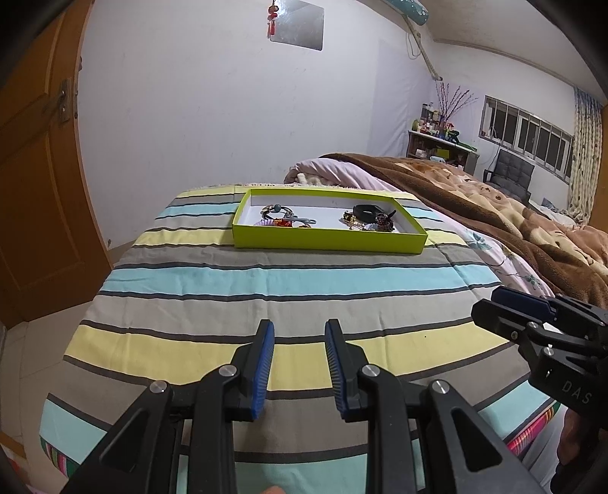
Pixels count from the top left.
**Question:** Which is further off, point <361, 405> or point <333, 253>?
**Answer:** Point <333, 253>.

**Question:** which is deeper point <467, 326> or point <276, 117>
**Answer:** Point <276, 117>.

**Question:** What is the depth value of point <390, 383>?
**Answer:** 7 cm.

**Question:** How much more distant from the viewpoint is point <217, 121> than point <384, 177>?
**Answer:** 33 cm.

